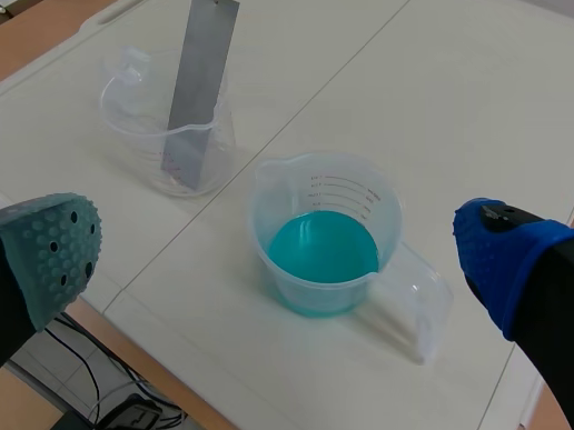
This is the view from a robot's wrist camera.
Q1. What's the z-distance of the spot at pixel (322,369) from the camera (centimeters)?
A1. About 29.9 centimeters.

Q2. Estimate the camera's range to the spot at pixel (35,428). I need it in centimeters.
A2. 48.4 centimeters, roughly.

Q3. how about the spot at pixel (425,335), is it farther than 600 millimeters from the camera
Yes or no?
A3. No

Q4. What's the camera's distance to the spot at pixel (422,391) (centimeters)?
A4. I'd estimate 28.8 centimeters.

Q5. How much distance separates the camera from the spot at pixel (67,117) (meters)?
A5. I'd say 0.429 meters.

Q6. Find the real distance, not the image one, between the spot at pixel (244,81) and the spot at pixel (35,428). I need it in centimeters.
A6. My estimate is 43.0 centimeters.

